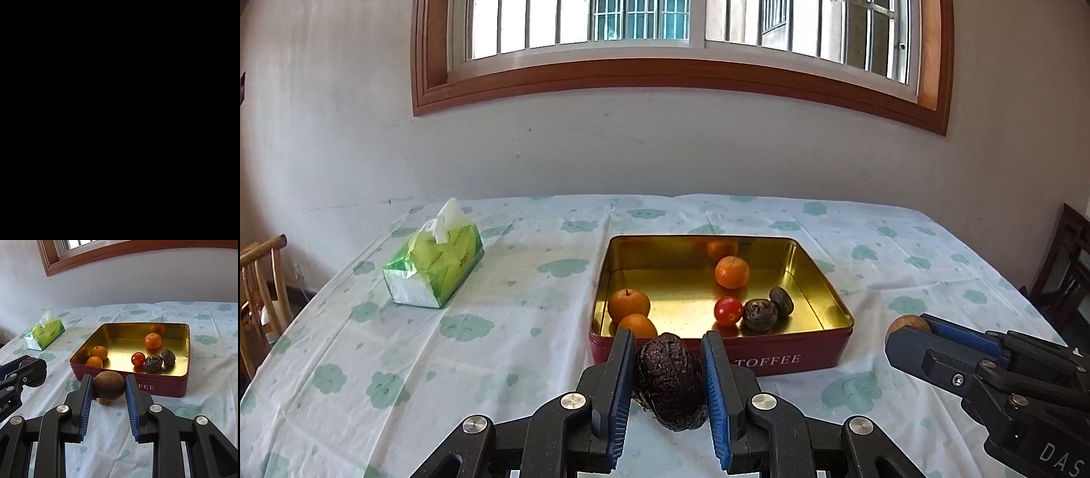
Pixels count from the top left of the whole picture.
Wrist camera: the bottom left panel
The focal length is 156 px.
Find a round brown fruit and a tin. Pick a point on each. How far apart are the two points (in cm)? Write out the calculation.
Round brown fruit: pixel (109, 385), depth ≈ 11.1 cm
Tin: pixel (160, 325), depth ≈ 37.0 cm
Difference in the image plane ≈ 14.3 cm
Depth difference = 37.0 - 11.1 = 25.9 cm
Straight-line distance = √(difference in the image plane² + depth difference²) = √(14.3² + 25.9²) = 29.6 cm
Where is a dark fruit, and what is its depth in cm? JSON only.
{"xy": [25, 362], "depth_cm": 16.5}
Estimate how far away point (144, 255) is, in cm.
63.8
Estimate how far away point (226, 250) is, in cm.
44.1
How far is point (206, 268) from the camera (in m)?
0.533
